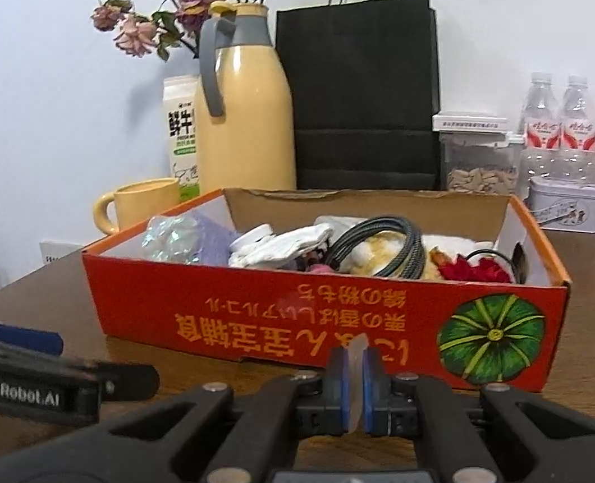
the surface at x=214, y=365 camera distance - 26.6 cm
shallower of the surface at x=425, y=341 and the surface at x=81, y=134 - the surface at x=425, y=341
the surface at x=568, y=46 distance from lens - 51.0 cm
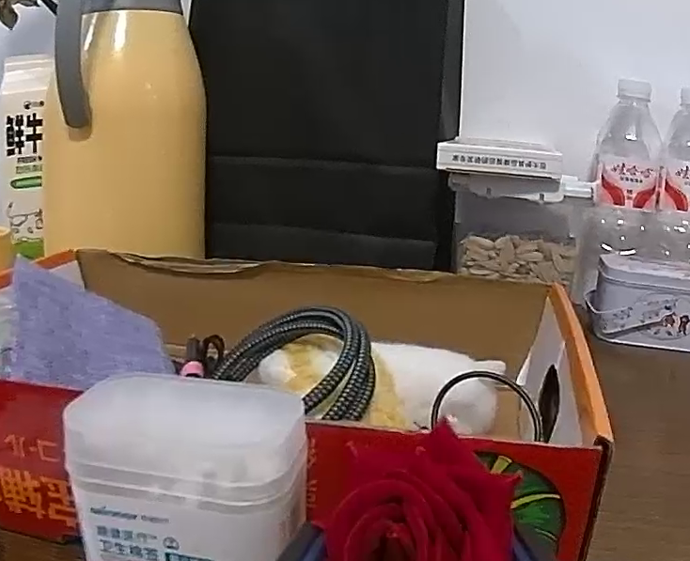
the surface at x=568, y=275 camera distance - 54.6 cm
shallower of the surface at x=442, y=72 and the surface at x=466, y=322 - the surface at x=466, y=322
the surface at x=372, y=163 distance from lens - 59.0 cm
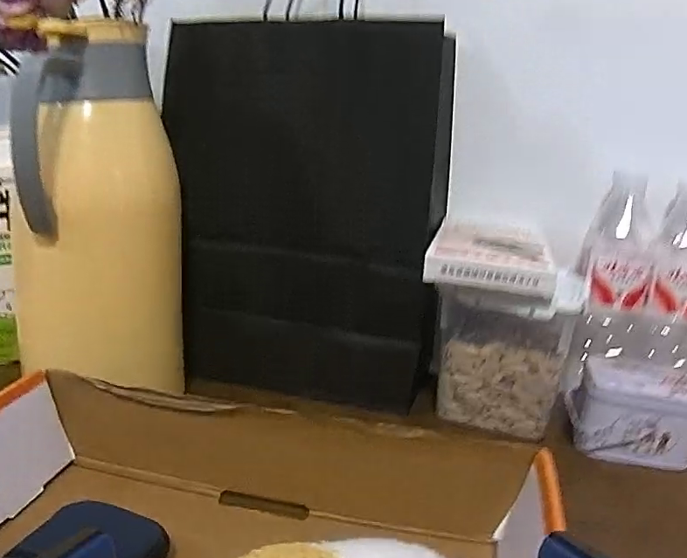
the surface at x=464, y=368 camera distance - 50.9 cm
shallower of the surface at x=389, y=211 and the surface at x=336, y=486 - the surface at x=336, y=486
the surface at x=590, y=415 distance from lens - 48.1 cm
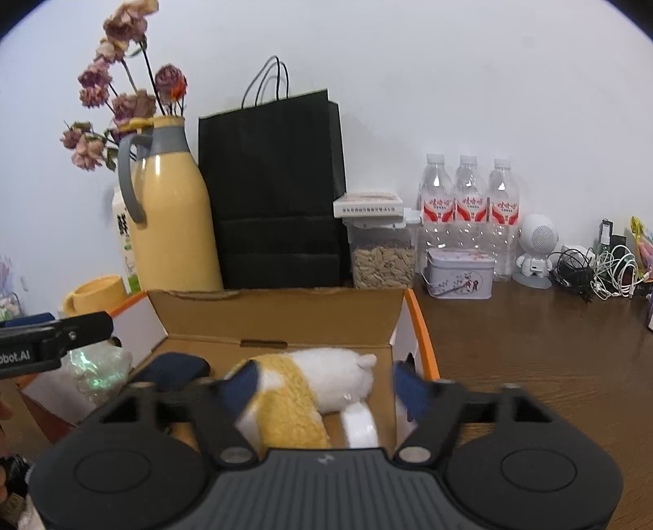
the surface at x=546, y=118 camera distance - 39.7 cm
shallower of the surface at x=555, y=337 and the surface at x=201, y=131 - the surface at x=555, y=337
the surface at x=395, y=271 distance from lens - 44.9 cm
